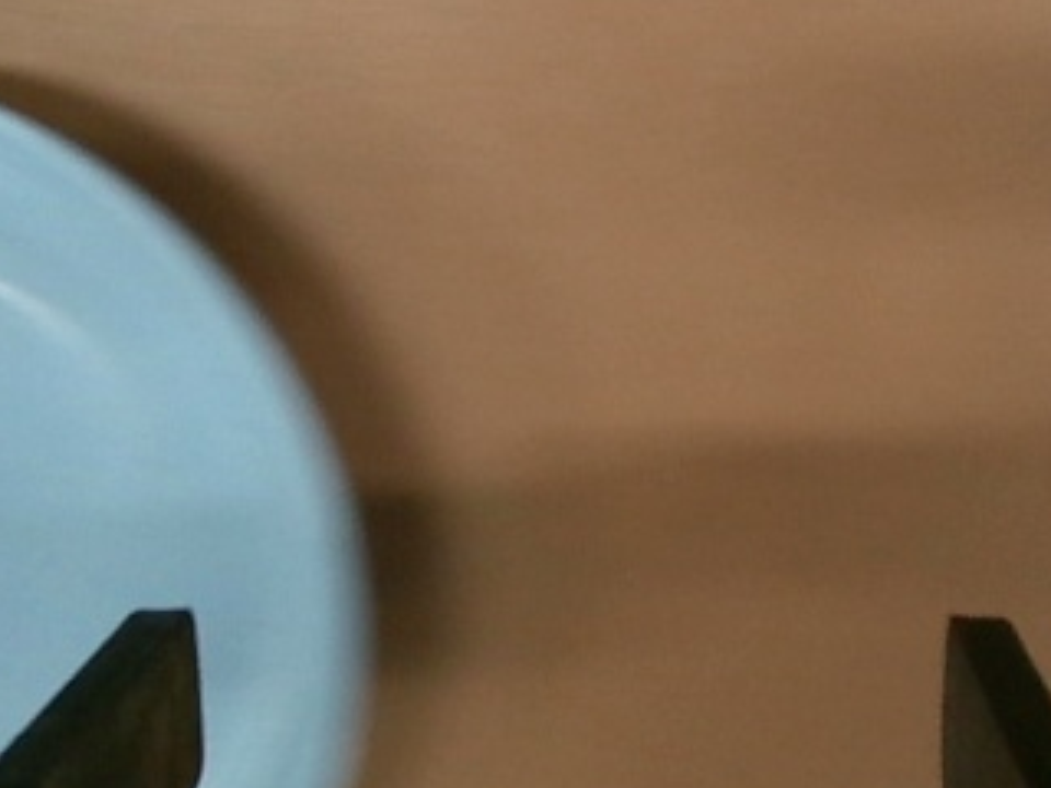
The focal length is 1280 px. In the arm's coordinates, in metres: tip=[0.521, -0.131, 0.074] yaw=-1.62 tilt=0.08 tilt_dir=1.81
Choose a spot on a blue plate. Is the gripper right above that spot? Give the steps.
Blue plate: pixel (31, 421)
Where the gripper would land: (628, 485)
Gap right in the picture ≈ -0.117 m
Gap up in the picture ≈ 0.013 m
Picture right, in the arm's axes = (cos(yaw), sin(yaw)) = (cos(-1.62), sin(-1.62)) = (-0.049, -0.999)
Picture up, in the arm's axes = (-sin(yaw), cos(yaw)) = (0.999, -0.049)
Move = gap right · picture right + gap up · picture up = -0.117 · (-0.049, -0.999) + 0.013 · (0.999, -0.049) = (0.019, 0.116) m
Target = tip + move = (0.521, -0.131) + (0.019, 0.116) = (0.540, -0.015) m
Length of the move = √(0.019² + 0.116²) = 0.118 m
Lined up (within 0.02 m)? 0.118 ≥ 0.02, so no
